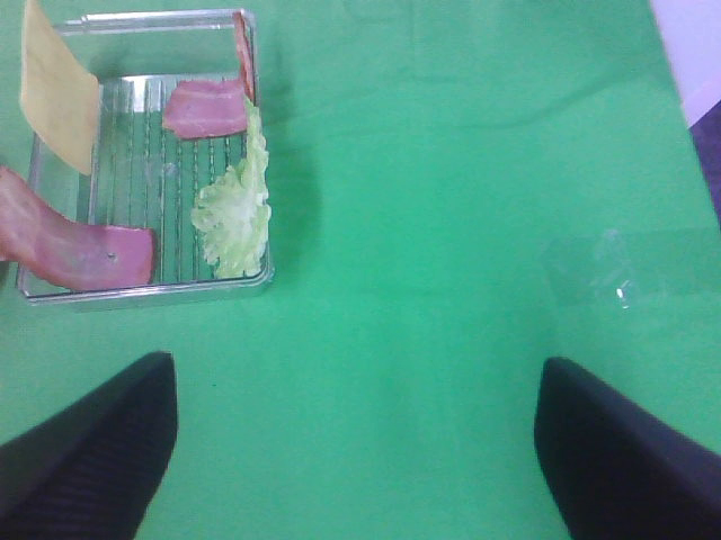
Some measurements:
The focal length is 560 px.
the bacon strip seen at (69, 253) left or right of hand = left
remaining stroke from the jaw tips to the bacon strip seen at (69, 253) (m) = 0.210
